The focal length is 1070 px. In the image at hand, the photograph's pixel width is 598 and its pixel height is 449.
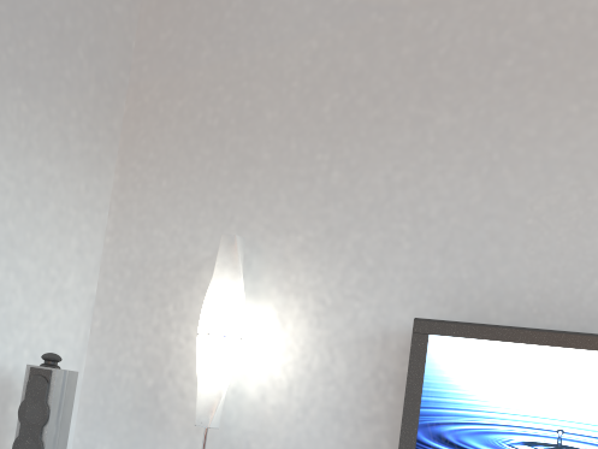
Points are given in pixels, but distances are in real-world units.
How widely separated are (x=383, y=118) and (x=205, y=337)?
55.2 inches

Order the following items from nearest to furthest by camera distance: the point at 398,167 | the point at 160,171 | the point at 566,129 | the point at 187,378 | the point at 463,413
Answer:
the point at 463,413 → the point at 566,129 → the point at 398,167 → the point at 187,378 → the point at 160,171

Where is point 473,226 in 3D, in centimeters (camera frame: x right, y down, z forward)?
(80, 1, 505)

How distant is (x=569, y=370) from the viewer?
4468 mm

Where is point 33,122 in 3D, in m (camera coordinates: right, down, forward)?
(-1.41, -0.55, 5.58)

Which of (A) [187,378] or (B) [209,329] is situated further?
(A) [187,378]

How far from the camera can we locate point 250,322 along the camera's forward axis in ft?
18.1

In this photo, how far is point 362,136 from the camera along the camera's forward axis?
5434 millimetres

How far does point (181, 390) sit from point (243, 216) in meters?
0.99

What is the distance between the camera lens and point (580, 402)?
14.5ft

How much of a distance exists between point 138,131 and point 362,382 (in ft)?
6.72

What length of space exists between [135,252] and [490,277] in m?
2.06

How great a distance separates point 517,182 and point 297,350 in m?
1.34

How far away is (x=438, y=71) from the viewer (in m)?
5.31

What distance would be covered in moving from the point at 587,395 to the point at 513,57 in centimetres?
164

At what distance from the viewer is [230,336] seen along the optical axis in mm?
5172

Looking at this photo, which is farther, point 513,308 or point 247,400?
point 247,400

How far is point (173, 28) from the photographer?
6.18 metres

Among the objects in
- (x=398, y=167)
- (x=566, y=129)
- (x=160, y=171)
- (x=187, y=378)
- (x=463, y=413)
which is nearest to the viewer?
(x=463, y=413)

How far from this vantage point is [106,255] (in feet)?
20.0

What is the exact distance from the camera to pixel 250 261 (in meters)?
5.60

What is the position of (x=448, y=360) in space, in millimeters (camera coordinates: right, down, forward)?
(641, 591, 4721)

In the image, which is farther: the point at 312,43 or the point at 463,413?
the point at 312,43
